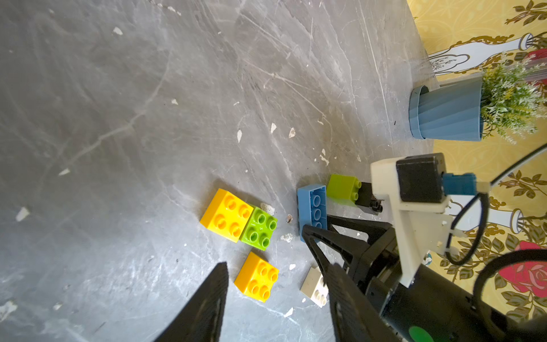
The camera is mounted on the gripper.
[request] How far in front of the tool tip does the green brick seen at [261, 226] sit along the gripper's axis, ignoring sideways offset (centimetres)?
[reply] 7.7 centimetres.
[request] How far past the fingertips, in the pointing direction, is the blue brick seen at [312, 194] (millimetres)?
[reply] 128 millimetres.
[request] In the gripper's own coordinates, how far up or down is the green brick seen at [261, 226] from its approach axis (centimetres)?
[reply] Down: 4.3 centimetres.
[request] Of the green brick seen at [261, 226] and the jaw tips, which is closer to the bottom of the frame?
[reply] The jaw tips.
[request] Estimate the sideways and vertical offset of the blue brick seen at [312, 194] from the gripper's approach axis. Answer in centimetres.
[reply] Right: 4.5 centimetres; down: 4.4 centimetres.
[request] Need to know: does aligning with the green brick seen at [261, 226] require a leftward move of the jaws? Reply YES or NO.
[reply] YES.
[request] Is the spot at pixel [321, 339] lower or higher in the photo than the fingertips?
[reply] Lower.
